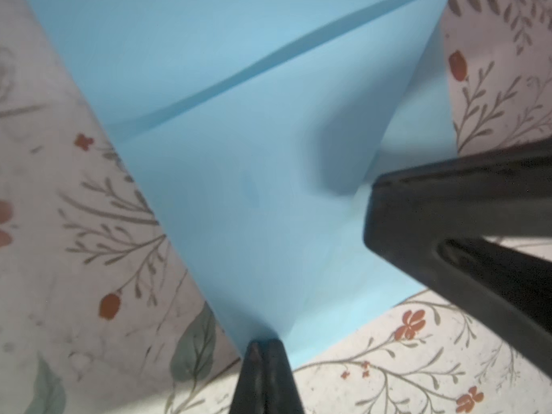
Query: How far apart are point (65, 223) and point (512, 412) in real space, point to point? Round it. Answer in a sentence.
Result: A straight line from point (65, 223) to point (512, 412) would be 24 cm long.
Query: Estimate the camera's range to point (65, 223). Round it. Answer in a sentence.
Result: In camera coordinates, point (65, 223) has a depth of 7 cm.
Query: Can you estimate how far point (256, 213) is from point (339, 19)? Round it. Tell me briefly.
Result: Straight-line distance, point (339, 19) to point (256, 213): 6 cm.
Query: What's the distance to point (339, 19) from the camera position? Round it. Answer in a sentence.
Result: The depth at point (339, 19) is 7 cm.
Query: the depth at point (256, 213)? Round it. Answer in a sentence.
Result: The depth of point (256, 213) is 8 cm.
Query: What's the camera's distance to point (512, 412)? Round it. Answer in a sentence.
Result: Along the camera's viewing axis, point (512, 412) is 17 cm out.
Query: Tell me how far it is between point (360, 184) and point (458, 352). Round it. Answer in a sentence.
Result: The segment joining point (360, 184) and point (458, 352) has a length of 10 cm.
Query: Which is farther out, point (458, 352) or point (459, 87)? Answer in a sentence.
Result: Looking at point (458, 352) and point (459, 87), the one further back is point (458, 352).
